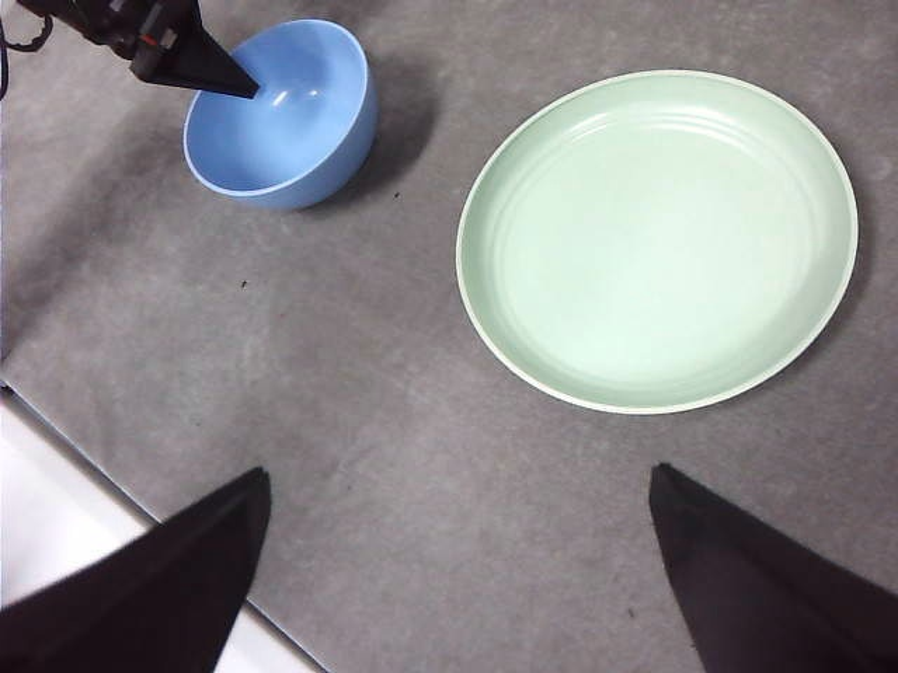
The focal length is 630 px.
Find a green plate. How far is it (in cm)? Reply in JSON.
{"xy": [660, 230], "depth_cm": 35.1}
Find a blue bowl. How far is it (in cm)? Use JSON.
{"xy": [285, 147], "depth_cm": 45.8}
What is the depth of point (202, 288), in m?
0.446
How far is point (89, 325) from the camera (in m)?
0.467
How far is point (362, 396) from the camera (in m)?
0.376
